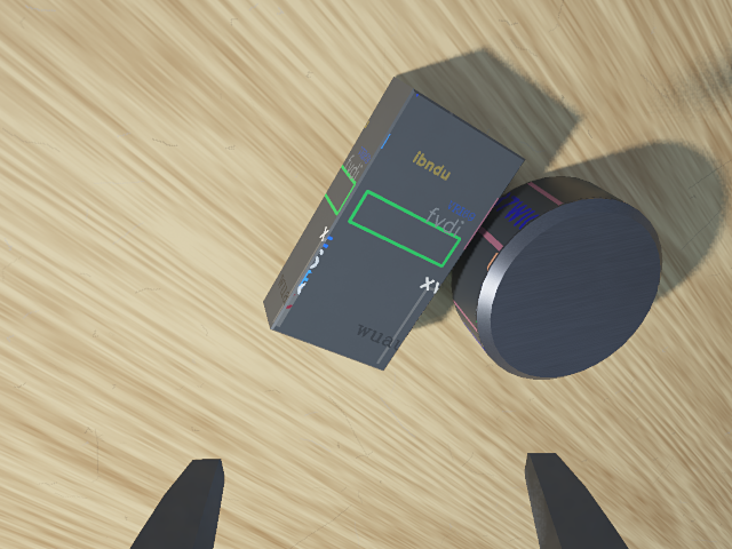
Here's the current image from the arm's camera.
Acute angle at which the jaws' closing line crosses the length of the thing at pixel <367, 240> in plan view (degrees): 57
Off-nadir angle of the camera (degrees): 31
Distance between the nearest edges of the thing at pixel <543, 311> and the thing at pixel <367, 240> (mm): 8
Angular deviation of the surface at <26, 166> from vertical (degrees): 90
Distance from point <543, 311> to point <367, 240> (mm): 80
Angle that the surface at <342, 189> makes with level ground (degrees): 90
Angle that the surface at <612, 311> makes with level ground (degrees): 0
